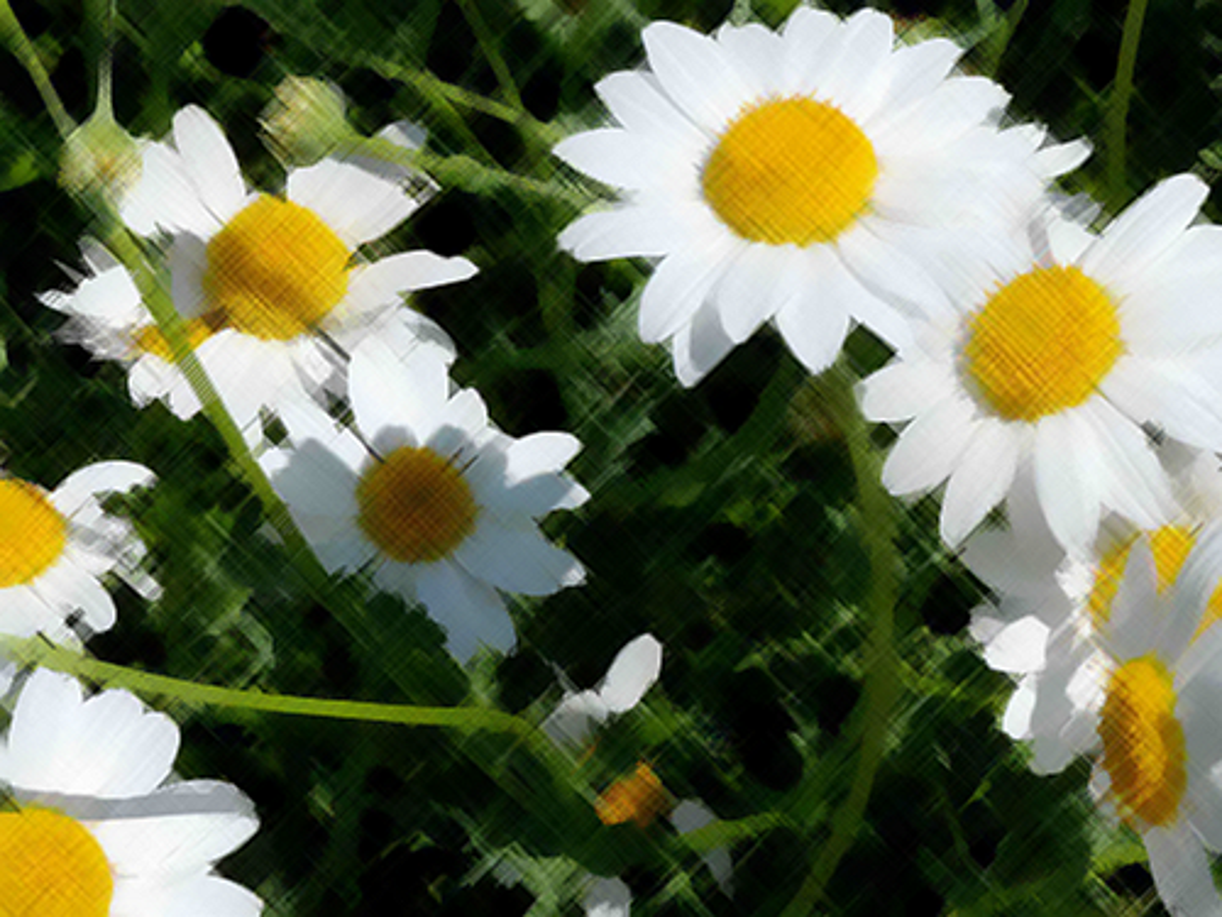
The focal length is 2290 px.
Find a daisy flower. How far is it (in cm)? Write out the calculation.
Location: (255, 275)
Edges: (45, 299), (470, 265)
Size in the image = √((470 - 45)² + (299 - 265)²) = 426 px
Physical size ≈ 4.0 cm
Depth = focal length · physical size / size in the image = 2290 · 4.0 / 426 = 21.5 cm
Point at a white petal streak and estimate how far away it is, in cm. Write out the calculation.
Location: (1069, 478)
Edges: (1059, 414), (1076, 548)
Size in the image = √((1076 - 1059)² + (548 - 414)²) = 135 px
Physical size ≈ 1.1 cm
Depth = focal length · physical size / size in the image = 2290 · 1.1 / 135 = 18.7 cm
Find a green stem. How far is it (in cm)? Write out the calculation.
Location: (213, 407)
Edges: (116, 226), (321, 592)
Size in the image = √((321 - 116)² + (592 - 226)²) = 420 px
Physical size ≈ 3.5 cm
Depth = focal length · physical size / size in the image = 2290 · 3.5 / 420 = 19.1 cm
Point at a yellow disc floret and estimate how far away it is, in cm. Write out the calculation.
Location: (790, 172)
Edges: (705, 184), (876, 160)
Size in the image = √((876 - 705)² + (184 - 160)²) = 173 px
Physical size ≈ 1.4 cm
Depth = focal length · physical size / size in the image = 2290 · 1.4 / 173 = 18.5 cm
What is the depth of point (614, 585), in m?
0.203
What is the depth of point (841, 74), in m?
0.192
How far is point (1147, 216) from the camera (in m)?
0.186
